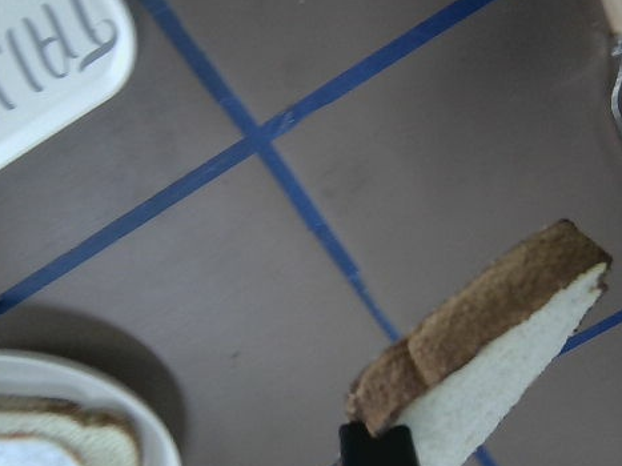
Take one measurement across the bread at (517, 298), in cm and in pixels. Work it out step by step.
Physical span ≈ 6.6 cm
Endpoints: (407, 423), (577, 231)
Apparent span = √((577 - 407)² + (423 - 231)²) = 256 px
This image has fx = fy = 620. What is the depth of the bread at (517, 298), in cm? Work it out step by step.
Depth = focal length · physical span / apparent span = 620 · 6.6 / 256 = 16.0 cm
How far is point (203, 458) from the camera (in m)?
0.424
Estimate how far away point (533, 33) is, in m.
0.316
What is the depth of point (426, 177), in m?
0.346
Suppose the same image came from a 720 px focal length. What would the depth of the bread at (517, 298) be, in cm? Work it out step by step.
Depth = focal length · physical span / apparent span = 720 · 6.6 / 256 = 18.6 cm
